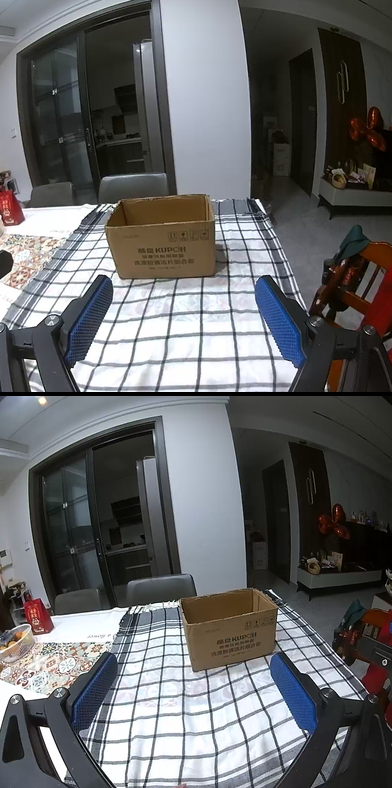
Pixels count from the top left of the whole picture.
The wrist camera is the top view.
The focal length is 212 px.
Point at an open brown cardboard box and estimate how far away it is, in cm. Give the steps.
Position in the image: (164, 238)
Edge pixels: (107, 242), (214, 234)
Size in pixels = √((214 - 107)² + (242 - 234)²) = 107 px
True size ≈ 22.8 cm
Distance from the camera = focal length · true size / size in pixels = 212 · 22.8 / 107 = 45.2 cm
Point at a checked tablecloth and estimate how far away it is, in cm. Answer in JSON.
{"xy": [181, 324], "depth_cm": 36.8}
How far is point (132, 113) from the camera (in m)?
3.52
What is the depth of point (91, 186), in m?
1.91
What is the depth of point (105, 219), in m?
0.81
